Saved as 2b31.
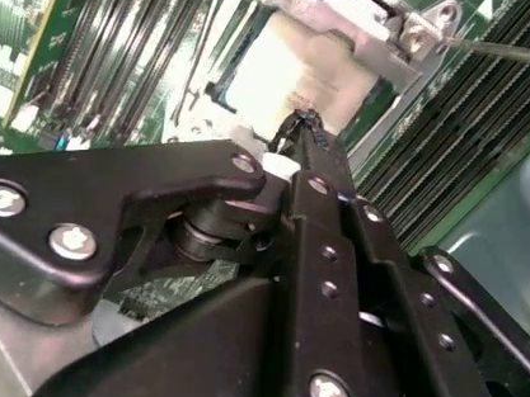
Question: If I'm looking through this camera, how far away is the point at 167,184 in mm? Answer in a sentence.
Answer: The point at 167,184 sits about 94 mm away.

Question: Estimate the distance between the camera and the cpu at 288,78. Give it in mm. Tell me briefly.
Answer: Depth: 175 mm.

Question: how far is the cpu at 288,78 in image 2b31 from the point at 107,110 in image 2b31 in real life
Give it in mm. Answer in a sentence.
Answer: The distance is about 69 mm.

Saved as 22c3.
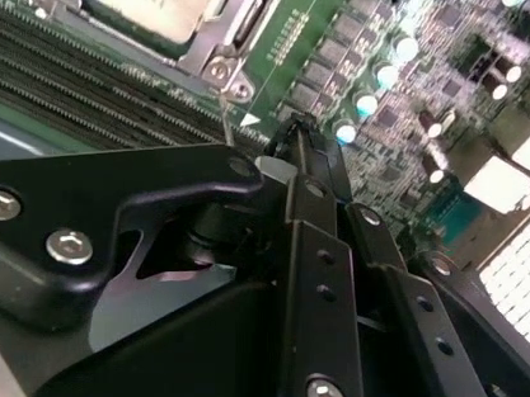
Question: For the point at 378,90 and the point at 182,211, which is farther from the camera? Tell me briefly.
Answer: The point at 378,90, I'd say.

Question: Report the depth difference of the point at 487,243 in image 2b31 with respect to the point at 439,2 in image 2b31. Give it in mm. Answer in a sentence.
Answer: Depth difference is 30 mm.

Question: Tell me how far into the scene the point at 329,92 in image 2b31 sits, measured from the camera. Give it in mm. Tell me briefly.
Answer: 178 mm or so.

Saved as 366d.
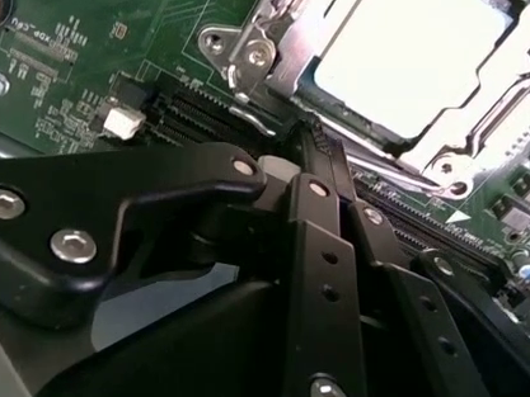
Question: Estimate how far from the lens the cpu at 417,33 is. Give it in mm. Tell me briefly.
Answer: Maybe 137 mm.

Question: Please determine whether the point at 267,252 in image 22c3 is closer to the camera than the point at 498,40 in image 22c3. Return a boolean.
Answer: true

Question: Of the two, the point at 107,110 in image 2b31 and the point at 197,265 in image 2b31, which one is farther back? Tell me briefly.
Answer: Farther: the point at 107,110 in image 2b31

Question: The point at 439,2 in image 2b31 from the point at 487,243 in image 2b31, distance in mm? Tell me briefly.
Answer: roughly 93 mm

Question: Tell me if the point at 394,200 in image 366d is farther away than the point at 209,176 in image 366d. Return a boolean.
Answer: true

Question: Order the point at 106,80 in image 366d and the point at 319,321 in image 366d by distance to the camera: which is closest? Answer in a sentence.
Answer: The point at 319,321 in image 366d is in front.

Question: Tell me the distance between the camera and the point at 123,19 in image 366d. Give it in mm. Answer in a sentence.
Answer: It's roughly 145 mm from the lens.

